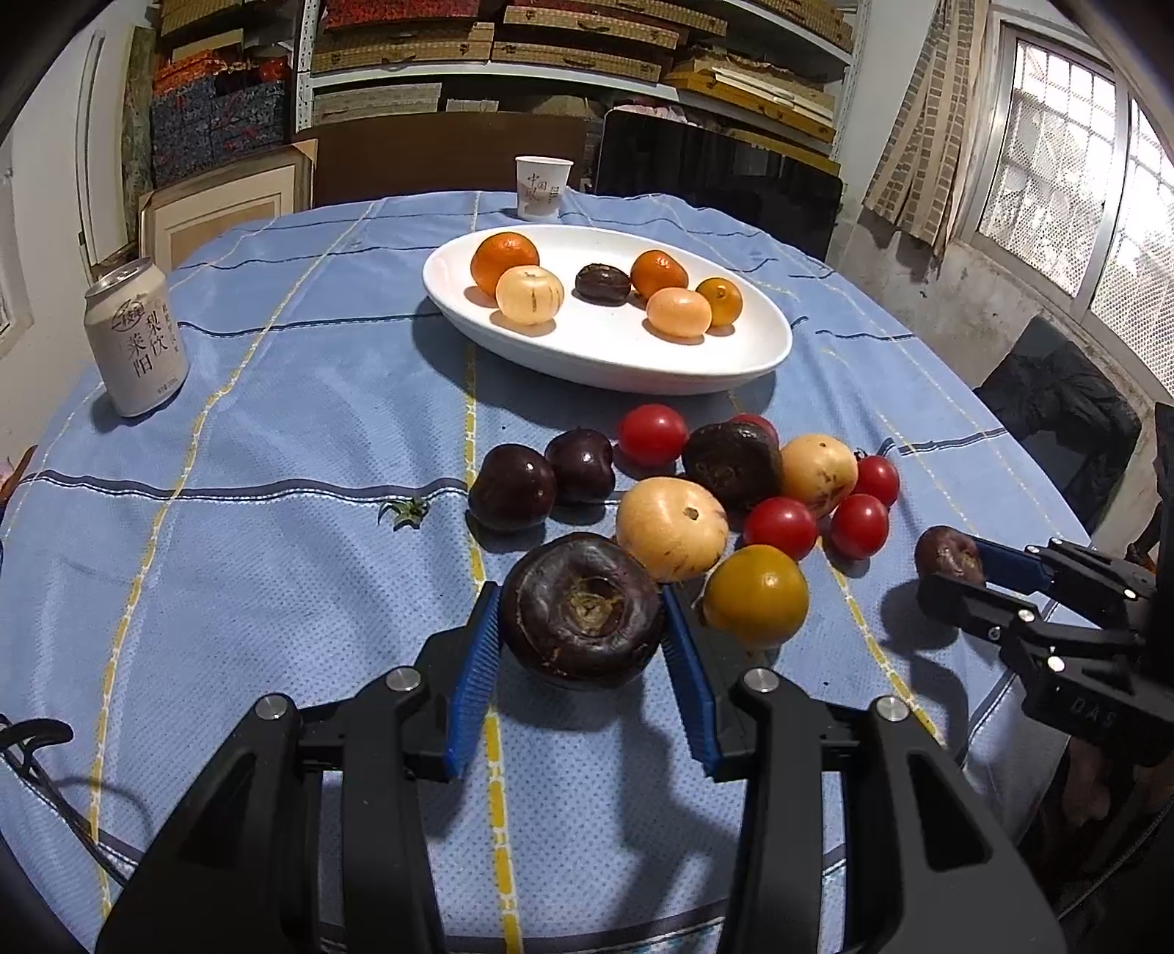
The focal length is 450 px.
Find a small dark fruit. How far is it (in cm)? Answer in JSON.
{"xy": [580, 455], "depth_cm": 17.4}
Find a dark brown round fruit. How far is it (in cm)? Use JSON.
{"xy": [580, 607], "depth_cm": 10.8}
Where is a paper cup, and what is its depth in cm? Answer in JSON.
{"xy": [540, 173], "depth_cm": 45.2}
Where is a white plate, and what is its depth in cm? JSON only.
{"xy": [609, 362], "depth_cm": 19.7}
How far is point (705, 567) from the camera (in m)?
0.149
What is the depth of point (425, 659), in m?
0.087
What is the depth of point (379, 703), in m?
0.069
